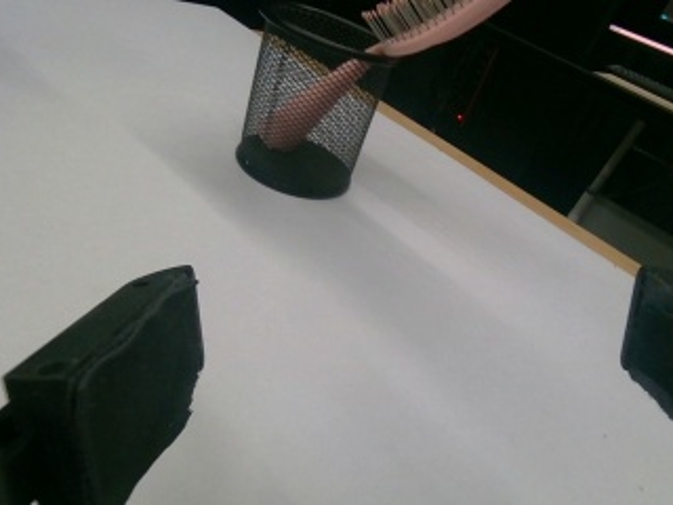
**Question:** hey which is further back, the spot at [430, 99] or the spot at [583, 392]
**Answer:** The spot at [430, 99]

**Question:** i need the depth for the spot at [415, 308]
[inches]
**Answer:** 9.8 inches

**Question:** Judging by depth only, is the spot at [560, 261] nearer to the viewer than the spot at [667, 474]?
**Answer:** No

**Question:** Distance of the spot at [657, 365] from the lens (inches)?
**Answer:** 3.0 inches

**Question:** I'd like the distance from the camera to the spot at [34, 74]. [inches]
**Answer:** 12.9 inches

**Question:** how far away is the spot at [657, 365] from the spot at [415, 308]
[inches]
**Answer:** 6.8 inches

